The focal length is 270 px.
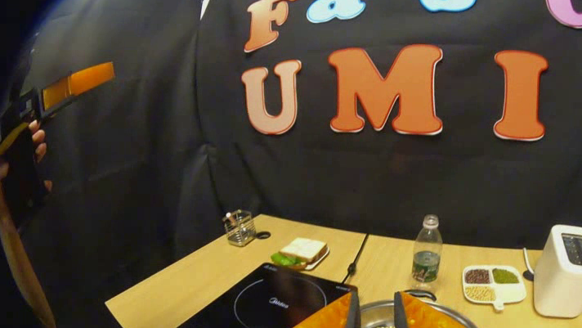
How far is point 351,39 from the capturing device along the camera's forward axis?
69.6 centimetres

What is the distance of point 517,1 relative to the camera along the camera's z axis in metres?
0.37

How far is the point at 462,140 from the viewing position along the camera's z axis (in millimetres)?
577

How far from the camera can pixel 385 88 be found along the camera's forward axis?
674mm

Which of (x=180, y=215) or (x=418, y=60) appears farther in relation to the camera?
(x=180, y=215)

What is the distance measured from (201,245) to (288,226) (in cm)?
48.1

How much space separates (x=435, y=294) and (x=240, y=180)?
892 mm

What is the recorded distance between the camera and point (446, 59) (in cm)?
55.0

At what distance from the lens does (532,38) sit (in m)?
0.38

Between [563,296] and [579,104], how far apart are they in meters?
0.55

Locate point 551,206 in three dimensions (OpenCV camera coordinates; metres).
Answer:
(0.689, 0.125, 0.433)

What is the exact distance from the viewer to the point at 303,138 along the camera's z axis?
881 millimetres

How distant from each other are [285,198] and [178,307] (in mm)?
617

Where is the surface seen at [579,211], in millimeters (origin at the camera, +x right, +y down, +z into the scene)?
(769, 140, 370)

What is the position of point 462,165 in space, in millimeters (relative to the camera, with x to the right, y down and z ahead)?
(454, -1, 591)

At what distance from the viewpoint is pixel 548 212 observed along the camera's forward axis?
0.44m

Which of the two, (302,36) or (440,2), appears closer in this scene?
(440,2)

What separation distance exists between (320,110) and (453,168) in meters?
0.45

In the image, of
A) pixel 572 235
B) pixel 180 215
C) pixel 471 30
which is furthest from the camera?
pixel 180 215

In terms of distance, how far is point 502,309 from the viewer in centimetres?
29.6

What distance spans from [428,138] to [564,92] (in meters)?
0.42

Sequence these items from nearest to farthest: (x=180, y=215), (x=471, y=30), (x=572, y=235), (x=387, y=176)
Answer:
1. (x=572, y=235)
2. (x=471, y=30)
3. (x=387, y=176)
4. (x=180, y=215)

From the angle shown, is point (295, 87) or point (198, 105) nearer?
point (295, 87)
